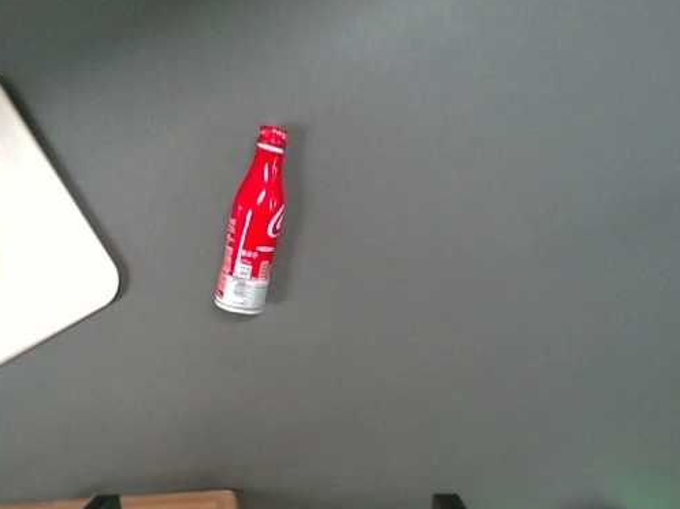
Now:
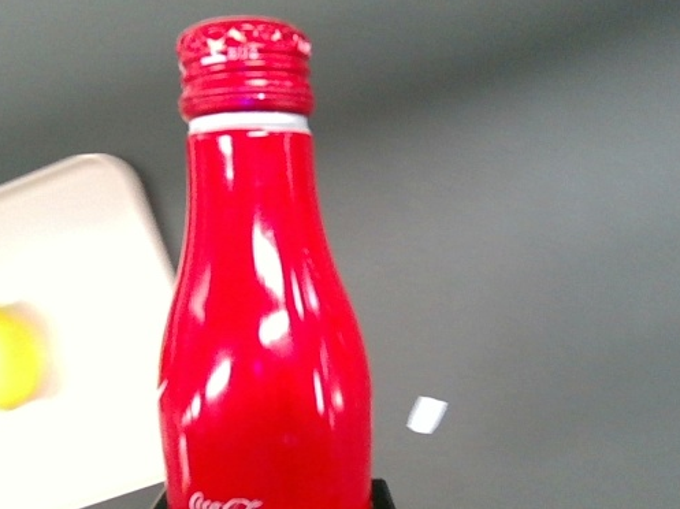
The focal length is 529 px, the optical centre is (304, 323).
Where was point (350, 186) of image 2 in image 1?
[170, 65]
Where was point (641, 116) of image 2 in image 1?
out of view
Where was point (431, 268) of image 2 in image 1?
[244, 122]
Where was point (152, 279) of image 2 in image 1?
[37, 165]
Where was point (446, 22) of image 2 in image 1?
out of view
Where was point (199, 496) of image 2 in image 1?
moved
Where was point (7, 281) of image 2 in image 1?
out of view
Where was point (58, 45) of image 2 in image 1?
out of view
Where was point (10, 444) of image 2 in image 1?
out of view
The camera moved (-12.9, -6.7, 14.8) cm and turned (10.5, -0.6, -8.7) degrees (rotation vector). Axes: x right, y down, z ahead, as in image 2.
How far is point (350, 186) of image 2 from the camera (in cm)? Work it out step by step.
In image 1: (170, 65)
Lens distortion: small
Corrected for the turn = (170, 65) rotated by (-10.5, 0.6, 8.7) degrees = (216, 161)
Shift in x = 216 - 350 = -134 px
Pixels from centre = 216 - 304 = -88 px
Depth = (focal length * move right - pixels from centre * move ahead) / shift = (529 * (-12.9) - (-88) * 14.8) / (-134) = (-6824.1 - (-1302.4)) / (-134) = -5521.7 / (-134) = 41.2 cm
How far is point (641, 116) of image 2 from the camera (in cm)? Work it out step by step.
In image 1: out of view, so can't triangulate
Estimated depth ~ 39.0 cm
